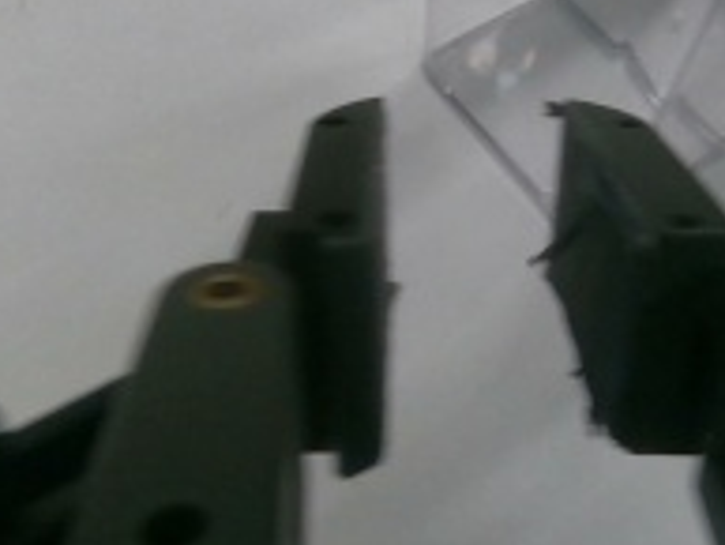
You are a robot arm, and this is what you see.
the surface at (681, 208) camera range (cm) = 8.4
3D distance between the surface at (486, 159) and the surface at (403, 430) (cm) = 6.2
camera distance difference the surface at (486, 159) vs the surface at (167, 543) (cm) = 11.5
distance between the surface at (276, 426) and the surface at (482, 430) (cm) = 8.8
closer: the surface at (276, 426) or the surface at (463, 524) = surface at (276, 426)
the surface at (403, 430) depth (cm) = 14.8
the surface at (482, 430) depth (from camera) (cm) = 14.8
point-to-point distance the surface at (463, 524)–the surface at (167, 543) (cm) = 9.0
